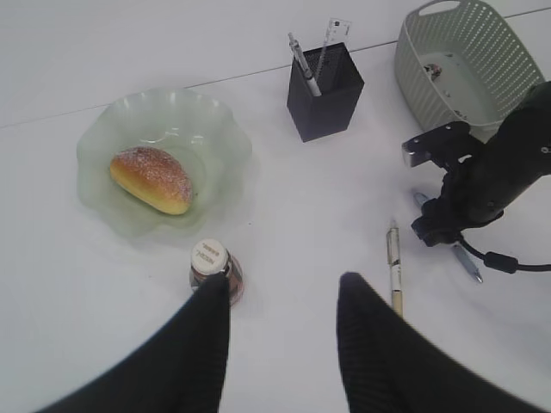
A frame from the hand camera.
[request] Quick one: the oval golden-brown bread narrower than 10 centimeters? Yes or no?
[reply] yes
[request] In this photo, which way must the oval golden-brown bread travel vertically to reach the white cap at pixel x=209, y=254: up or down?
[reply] down
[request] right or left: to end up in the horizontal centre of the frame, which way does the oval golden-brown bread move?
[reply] right
